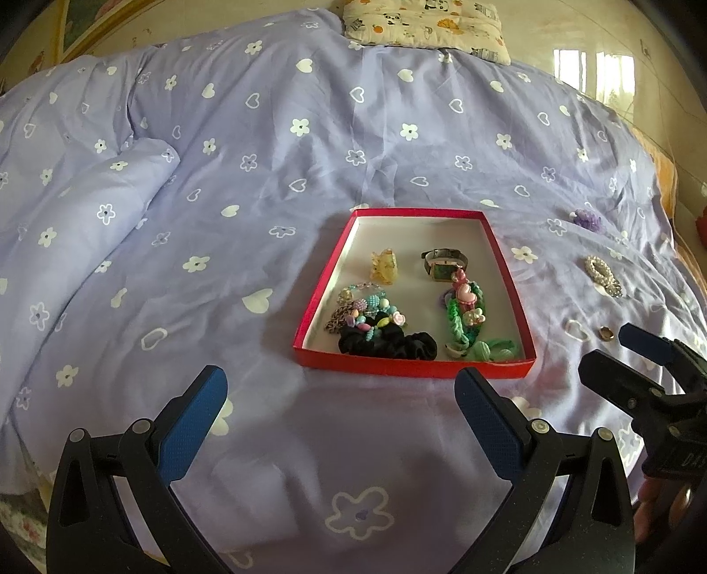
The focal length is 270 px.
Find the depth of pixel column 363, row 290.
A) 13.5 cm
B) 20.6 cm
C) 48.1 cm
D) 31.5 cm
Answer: D)
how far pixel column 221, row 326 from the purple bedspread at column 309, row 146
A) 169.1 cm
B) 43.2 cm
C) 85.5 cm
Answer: B)
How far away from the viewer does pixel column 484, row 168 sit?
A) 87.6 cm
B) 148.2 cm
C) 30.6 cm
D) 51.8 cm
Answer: D)
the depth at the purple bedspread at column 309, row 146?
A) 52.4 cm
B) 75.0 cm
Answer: A)
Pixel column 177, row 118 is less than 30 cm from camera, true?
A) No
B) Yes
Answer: A)
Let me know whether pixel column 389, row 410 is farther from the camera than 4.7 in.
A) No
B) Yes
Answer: B)
